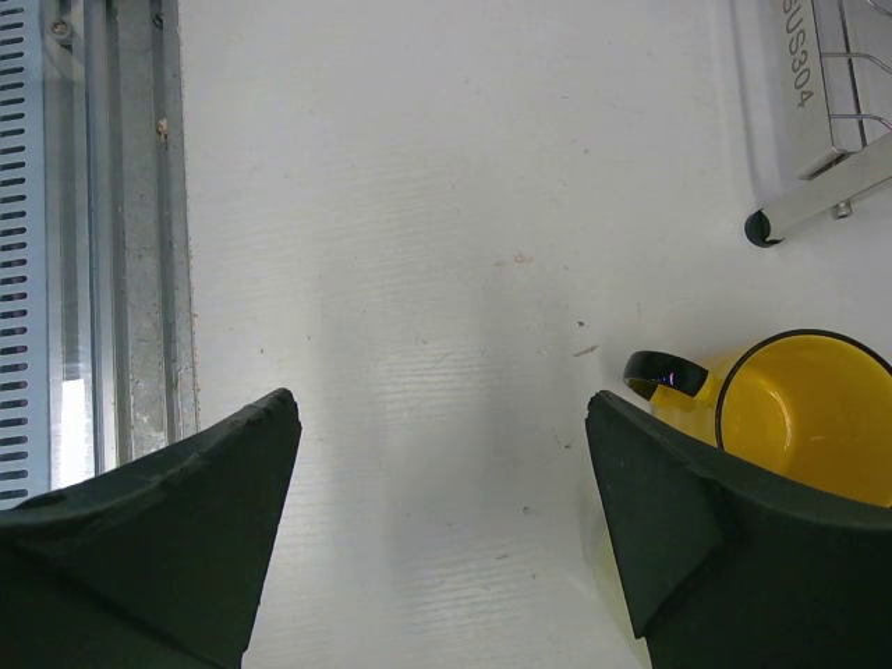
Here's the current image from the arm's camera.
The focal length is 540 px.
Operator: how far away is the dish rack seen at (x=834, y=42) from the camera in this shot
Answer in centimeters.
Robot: 28.7
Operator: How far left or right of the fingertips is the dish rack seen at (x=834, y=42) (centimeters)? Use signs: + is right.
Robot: 20.7
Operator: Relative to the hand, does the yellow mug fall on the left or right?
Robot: right
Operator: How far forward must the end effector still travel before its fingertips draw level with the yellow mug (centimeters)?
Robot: 8.1
